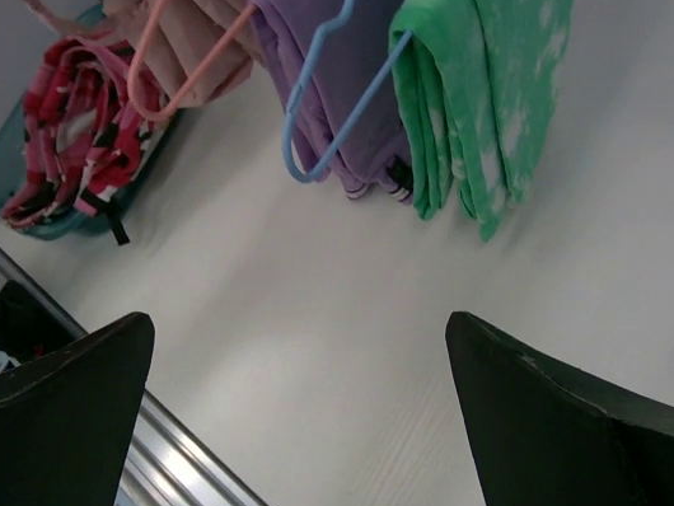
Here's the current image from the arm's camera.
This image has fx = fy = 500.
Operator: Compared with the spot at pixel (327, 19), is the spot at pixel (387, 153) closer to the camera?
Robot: no
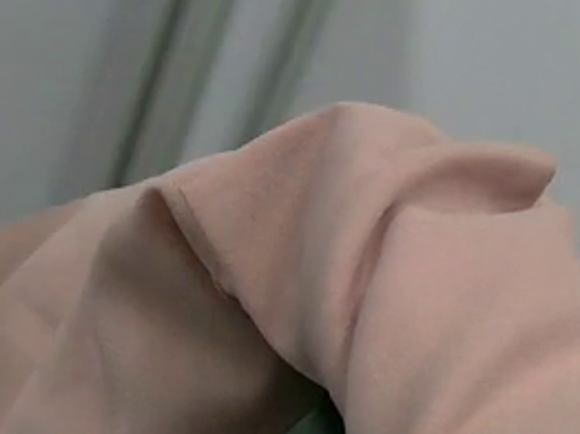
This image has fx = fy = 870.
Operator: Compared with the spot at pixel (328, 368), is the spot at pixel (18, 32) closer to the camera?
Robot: no
